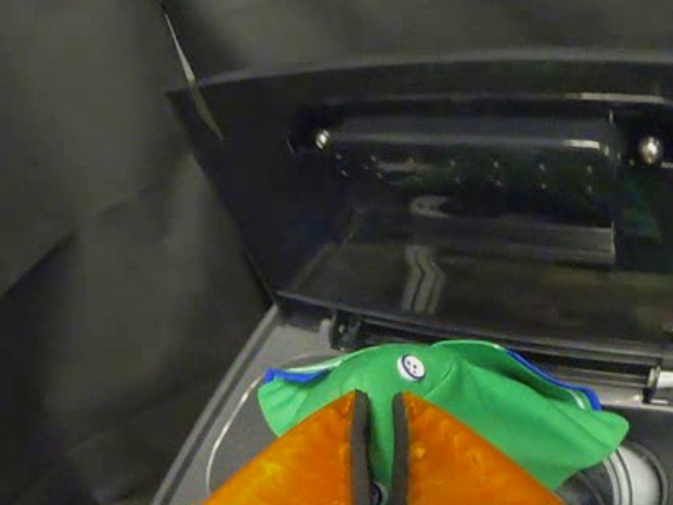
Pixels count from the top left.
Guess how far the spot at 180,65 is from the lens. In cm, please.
71.3 cm, roughly.

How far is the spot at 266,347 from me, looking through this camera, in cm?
39.5 cm or so.

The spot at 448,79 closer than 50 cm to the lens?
yes

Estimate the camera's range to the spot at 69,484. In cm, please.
That's 70.4 cm.

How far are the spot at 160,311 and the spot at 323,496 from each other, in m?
About 0.738 m.

